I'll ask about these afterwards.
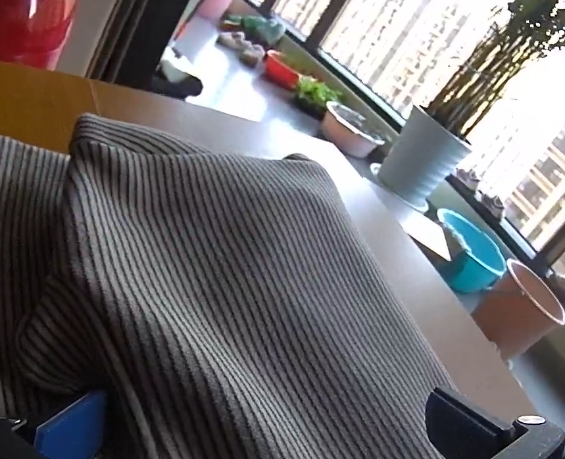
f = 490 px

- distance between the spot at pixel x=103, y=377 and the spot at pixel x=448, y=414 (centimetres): 10.2
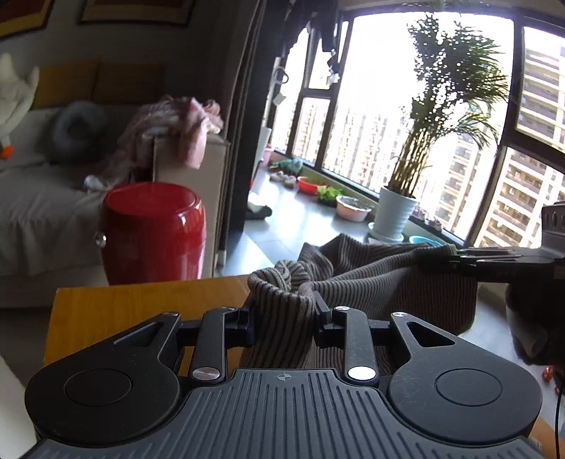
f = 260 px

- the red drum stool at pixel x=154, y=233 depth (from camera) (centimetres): 47.8
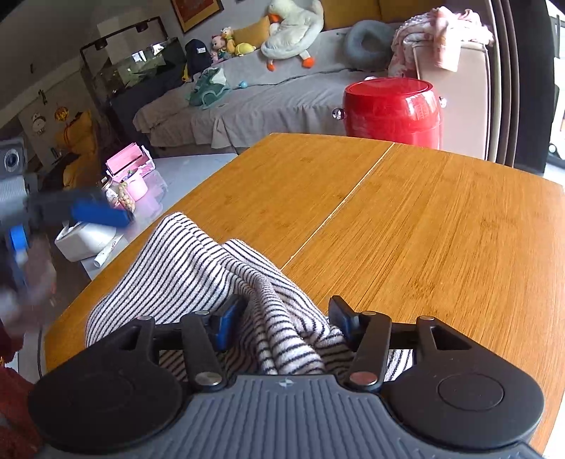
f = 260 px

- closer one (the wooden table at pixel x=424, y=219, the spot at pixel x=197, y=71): wooden table at pixel x=424, y=219
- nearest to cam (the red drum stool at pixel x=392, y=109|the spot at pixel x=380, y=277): spot at pixel x=380, y=277
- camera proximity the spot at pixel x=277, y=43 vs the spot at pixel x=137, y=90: spot at pixel x=277, y=43
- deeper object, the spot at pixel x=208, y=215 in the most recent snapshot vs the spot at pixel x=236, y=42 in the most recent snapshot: spot at pixel x=236, y=42 in the most recent snapshot
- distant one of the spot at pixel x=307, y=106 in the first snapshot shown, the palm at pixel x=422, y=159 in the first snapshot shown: spot at pixel x=307, y=106 in the first snapshot shown
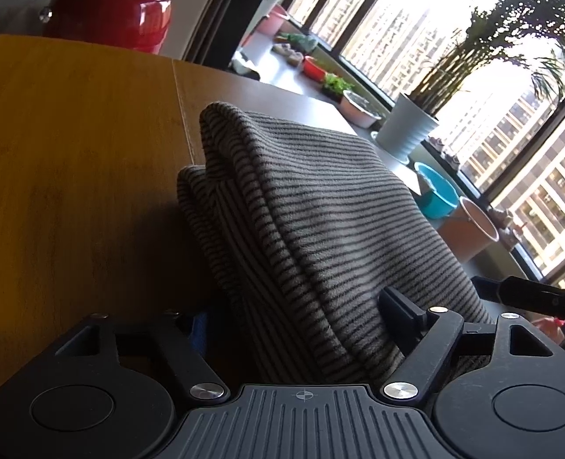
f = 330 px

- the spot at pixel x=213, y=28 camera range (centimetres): 99.9
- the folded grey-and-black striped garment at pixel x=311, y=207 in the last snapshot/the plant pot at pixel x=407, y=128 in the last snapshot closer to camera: folded grey-and-black striped garment
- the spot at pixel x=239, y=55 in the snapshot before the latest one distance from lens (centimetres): 173.9
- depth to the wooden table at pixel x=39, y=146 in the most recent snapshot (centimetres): 17.9
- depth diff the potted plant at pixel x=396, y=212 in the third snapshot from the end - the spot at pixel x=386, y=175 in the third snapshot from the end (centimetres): -59.1
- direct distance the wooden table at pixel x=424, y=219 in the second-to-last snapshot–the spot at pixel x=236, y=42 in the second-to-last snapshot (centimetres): 233.3
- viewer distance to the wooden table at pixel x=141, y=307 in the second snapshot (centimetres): 28.9
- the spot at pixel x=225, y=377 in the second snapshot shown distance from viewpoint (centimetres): 6.1
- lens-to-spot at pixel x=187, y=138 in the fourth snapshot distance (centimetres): 27.0
